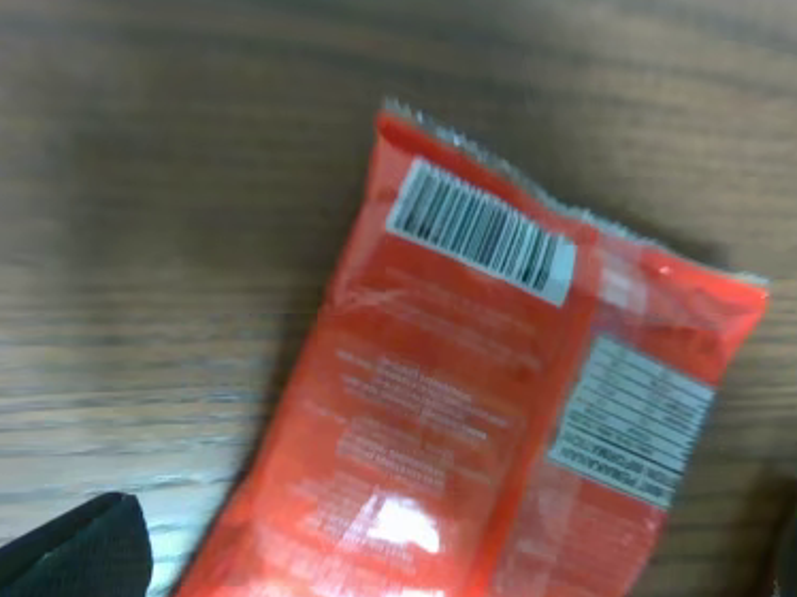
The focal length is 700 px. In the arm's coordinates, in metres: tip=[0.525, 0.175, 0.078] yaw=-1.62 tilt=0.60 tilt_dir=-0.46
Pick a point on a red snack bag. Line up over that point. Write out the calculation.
Red snack bag: pixel (437, 529)
Going straight down, the gripper lands at: (389, 469)
Offset right in the picture ≈ 0.011 m
Offset up in the picture ≈ -0.012 m
Picture right, in the arm's axes = (cos(yaw), sin(yaw)) = (cos(-1.62), sin(-1.62)) = (-0.049, -0.999)
Picture up, in the arm's axes = (-sin(yaw), cos(yaw)) = (0.999, -0.049)
Move = offset right × picture right + offset up × picture up = 0.011 × (-0.049, -0.999) + (-0.012) × (0.999, -0.049) = (-0.013, -0.010) m
Target = tip + move = (0.525, 0.175) + (-0.013, -0.010) = (0.512, 0.165) m
Distance to move = √((-0.013)² + (-0.010)²) = 0.016 m
Lined up already (within 0.02 m)? 0.016 < 0.02, so yes
